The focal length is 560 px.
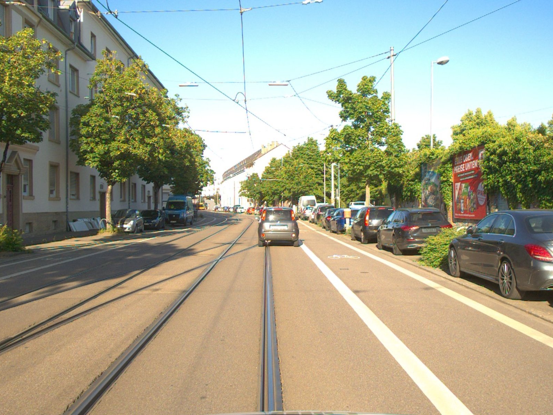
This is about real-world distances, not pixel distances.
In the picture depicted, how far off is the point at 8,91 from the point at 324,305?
13.2 metres

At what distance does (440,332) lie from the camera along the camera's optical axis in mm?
7023

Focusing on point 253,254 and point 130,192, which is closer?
point 253,254

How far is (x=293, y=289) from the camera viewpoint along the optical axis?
10.4 meters

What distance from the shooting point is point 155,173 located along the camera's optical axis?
43991mm

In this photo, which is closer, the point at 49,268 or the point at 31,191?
the point at 49,268

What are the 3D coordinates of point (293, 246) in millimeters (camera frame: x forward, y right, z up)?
(22096, 673, -1457)

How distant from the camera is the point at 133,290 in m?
10.6

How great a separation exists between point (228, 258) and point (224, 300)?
7762 millimetres

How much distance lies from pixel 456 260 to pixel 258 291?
15.9ft

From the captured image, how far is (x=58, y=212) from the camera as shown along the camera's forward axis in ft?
106

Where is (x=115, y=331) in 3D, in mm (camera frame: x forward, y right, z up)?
(7067, -2027, -1482)

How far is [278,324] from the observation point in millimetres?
7414

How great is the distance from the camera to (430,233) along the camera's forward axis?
16914 mm

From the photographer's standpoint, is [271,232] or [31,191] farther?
[31,191]

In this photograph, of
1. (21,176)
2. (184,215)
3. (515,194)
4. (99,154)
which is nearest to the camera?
(515,194)

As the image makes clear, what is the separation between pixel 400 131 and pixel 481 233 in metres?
18.8

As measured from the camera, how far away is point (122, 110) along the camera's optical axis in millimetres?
31010

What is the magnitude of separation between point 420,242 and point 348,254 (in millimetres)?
2465

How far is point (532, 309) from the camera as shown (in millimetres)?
8456

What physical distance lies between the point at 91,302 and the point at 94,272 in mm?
4478

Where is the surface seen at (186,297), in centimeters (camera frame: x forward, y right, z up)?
(964, -155, -147)

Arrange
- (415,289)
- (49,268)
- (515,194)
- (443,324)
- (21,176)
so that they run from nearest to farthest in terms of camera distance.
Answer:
(443,324) < (415,289) < (49,268) < (515,194) < (21,176)
